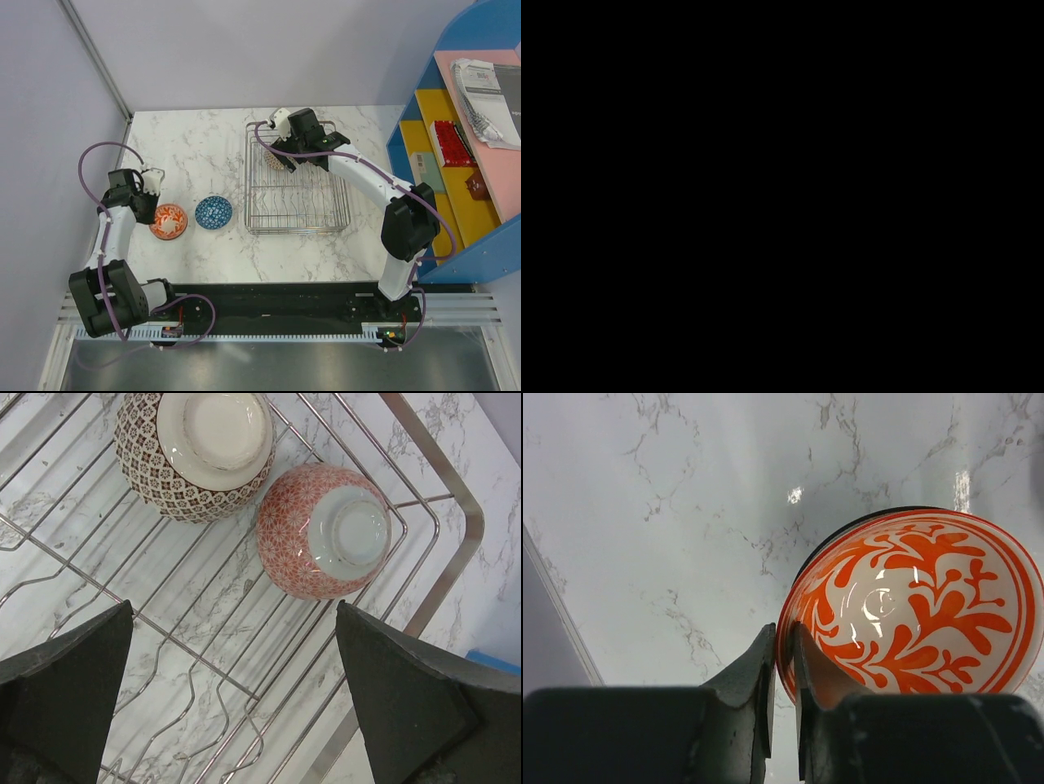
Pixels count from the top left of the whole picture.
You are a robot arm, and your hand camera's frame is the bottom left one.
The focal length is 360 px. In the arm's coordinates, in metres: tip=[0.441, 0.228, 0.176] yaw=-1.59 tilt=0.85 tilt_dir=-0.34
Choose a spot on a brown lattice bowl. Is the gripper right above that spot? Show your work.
Brown lattice bowl: pixel (193, 436)
Where the gripper would land: (167, 575)
Offset right in the image ~ 0.000 m
Offset up in the image ~ 0.088 m
Image right, in the arm's axes = (cos(yaw), sin(yaw)) = (cos(-1.59), sin(-1.59)) = (-0.019, -1.000)
Image up, in the arm's axes = (-sin(yaw), cos(yaw)) = (1.000, -0.019)
Move = offset right * image right + offset up * image up = 0.000 * (-0.019, -1.000) + 0.088 * (1.000, -0.019) = (0.088, -0.002) m
Target = tip + move = (0.441, 0.228) + (0.088, -0.002) = (0.529, 0.226) m
Distance to move = sqrt(0.088**2 + (-0.002)**2) = 0.088 m
Lined up (within 0.02 m)? 0.088 >= 0.02, so no
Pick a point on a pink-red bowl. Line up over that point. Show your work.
Pink-red bowl: pixel (324, 530)
Where the gripper would land: (167, 575)
Offset right in the image ~ 0.097 m
Offset up in the image ~ 0.036 m
Image right, in the arm's axes = (cos(yaw), sin(yaw)) = (cos(-1.59), sin(-1.59)) = (-0.019, -1.000)
Image up, in the arm's axes = (-sin(yaw), cos(yaw)) = (1.000, -0.019)
Move = offset right * image right + offset up * image up = 0.097 * (-0.019, -1.000) + 0.036 * (1.000, -0.019) = (0.034, -0.098) m
Target = tip + move = (0.441, 0.228) + (0.034, -0.098) = (0.475, 0.130) m
Distance to move = sqrt(0.034**2 + (-0.098)**2) = 0.104 m
Lined up before moving (within 0.02 m)? 0.104 >= 0.02, so no
